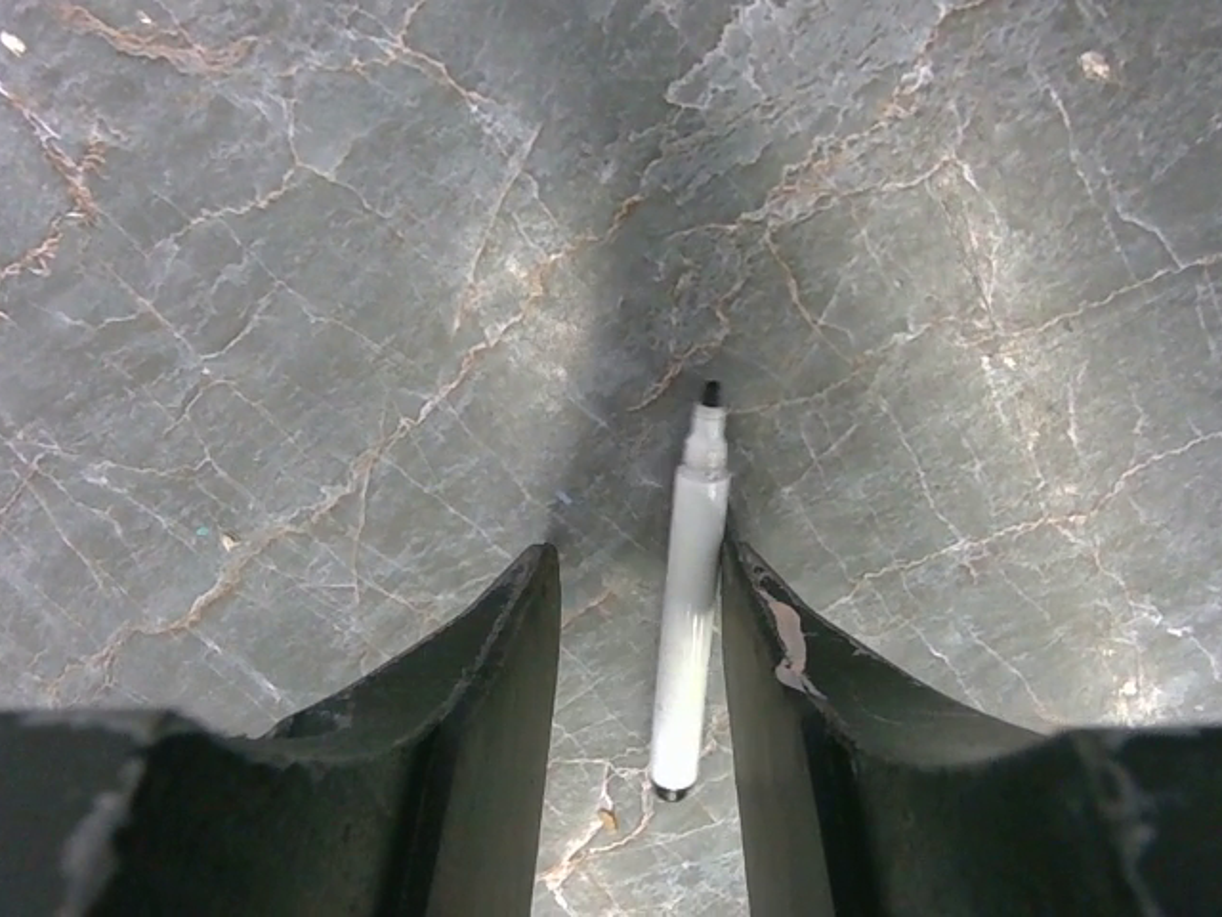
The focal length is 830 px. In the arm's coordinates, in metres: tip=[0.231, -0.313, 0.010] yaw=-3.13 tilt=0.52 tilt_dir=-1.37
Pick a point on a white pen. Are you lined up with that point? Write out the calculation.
White pen: pixel (699, 476)
Spot straight below the gripper: (640, 553)
Offset right in the picture ≈ 0.010 m
Offset up in the picture ≈ 0.018 m
Picture right, in the arm's axes = (cos(yaw), sin(yaw)) = (cos(-3.13), sin(-3.13)) = (-1.000, -0.012)
Picture up, in the arm's axes = (-sin(yaw), cos(yaw)) = (0.012, -1.000)
Move = offset right × picture right + offset up × picture up = 0.010 × (-1.000, -0.012) + 0.018 × (0.012, -1.000) = (-0.010, -0.018) m
Goal = tip + move = (0.231, -0.313) + (-0.010, -0.018) = (0.221, -0.331) m
Distance to move = √((-0.010)² + (-0.018)²) = 0.021 m
Lined up (within 0.02 m)? 0.021 ≥ 0.02, so no
